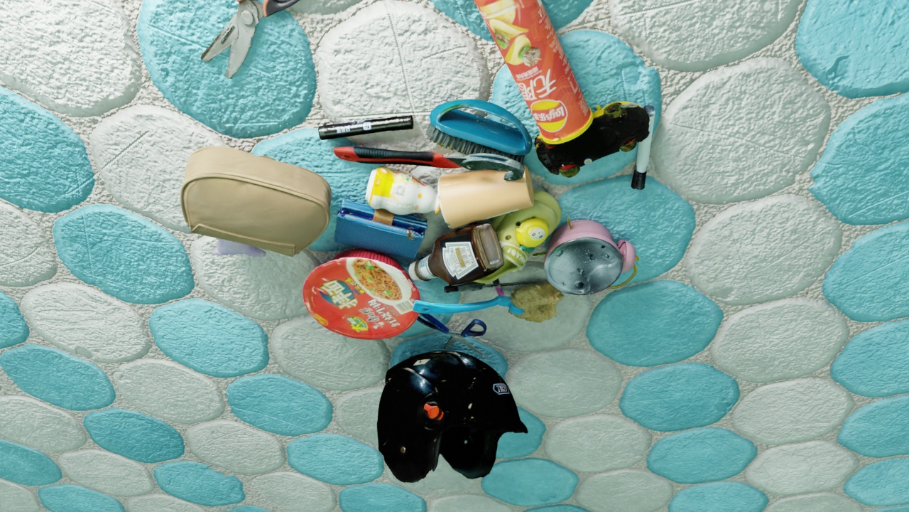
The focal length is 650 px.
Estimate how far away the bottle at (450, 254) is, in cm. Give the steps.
Opposite edges: (408, 272), (499, 242)
Actual size across the line of sight ≈ 14.5 cm
Size in pixels = √((499 - 408)² + (272 - 242)²) = 96 px
Depth = focal length × actual size / size in pixels = 650 × 14.5 / 96 = 98.2 cm
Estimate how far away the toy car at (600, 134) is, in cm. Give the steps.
Opposite edges: (538, 159), (651, 108)
Actual size across the line of sight ≈ 16.6 cm
Size in pixels = √((651 - 538)² + (159 - 108)²) = 124 px
Depth = focal length × actual size / size in pixels = 650 × 16.6 / 124 = 87.0 cm
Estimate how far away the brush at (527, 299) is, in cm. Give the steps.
Opposite edges: (413, 309), (563, 295)
Actual size across the line of sight ≈ 24.6 cm
Size in pixels = √((563 - 413)² + (309 - 295)²) = 151 px
Depth = focal length × actual size / size in pixels = 650 × 24.6 / 151 = 105.9 cm
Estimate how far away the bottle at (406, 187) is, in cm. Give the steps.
Opposite edges: (367, 185), (437, 205)
Actual size across the line of sight ≈ 10.5 cm
Size in pixels = √((437 - 367)² + (205 - 185)²) = 73 px
Depth = focal length × actual size / size in pixels = 650 × 10.5 / 73 = 93.5 cm
